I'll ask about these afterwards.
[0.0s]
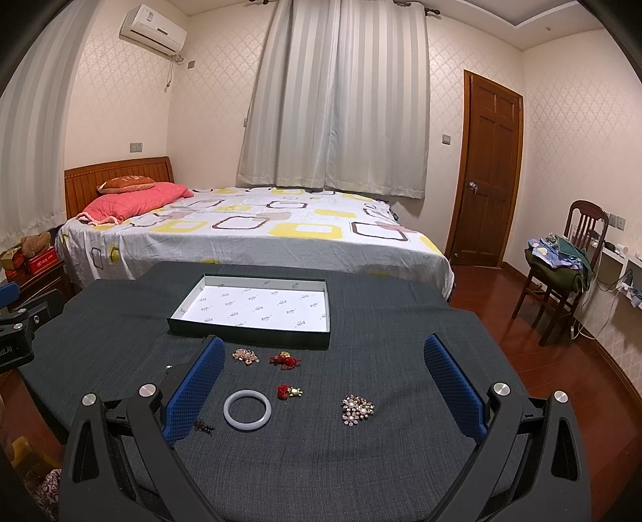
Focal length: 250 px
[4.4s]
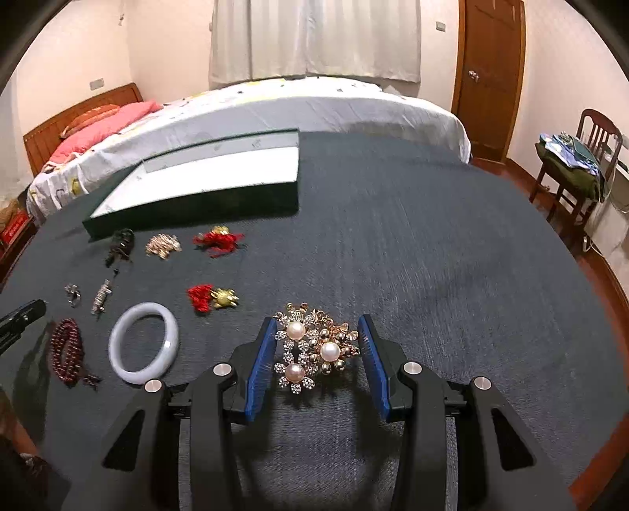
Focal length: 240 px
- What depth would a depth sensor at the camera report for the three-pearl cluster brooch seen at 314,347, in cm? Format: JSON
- {"answer_cm": 11.2}
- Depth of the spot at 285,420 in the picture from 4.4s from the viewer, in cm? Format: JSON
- {"answer_cm": 11.4}
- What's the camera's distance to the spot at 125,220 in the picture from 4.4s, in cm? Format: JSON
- {"answer_cm": 22.9}
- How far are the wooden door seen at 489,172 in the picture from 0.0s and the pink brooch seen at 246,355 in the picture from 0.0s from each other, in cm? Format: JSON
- {"answer_cm": 257.2}
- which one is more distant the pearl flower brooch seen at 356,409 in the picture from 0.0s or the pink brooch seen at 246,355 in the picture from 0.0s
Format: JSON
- {"answer": "pink brooch"}
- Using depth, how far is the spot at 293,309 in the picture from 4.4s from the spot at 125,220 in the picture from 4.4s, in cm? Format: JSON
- {"answer_cm": 26.3}
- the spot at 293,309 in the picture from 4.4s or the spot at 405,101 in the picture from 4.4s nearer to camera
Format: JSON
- {"answer": "spot at 293,309 in the picture from 4.4s"}
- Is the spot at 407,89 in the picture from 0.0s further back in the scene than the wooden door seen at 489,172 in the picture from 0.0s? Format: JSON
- {"answer": false}
